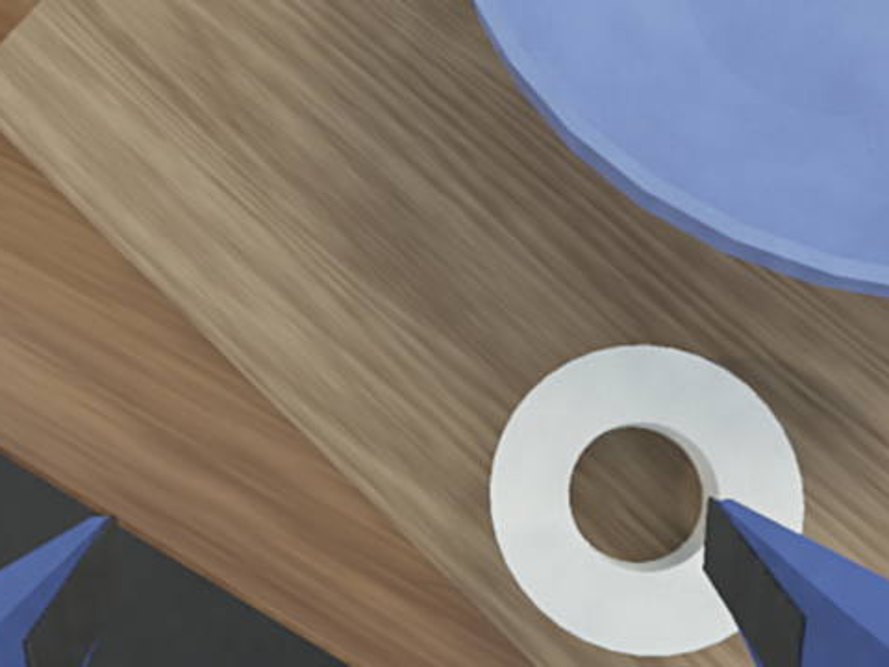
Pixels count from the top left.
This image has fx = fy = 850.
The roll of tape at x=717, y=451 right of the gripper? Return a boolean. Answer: True
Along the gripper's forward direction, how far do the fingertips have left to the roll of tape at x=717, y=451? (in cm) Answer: 3.5 cm
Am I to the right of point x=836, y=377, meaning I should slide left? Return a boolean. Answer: False
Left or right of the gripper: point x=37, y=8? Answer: Left
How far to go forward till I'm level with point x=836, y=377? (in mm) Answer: 55 mm
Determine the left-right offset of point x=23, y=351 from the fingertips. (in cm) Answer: 10.5 cm to the left
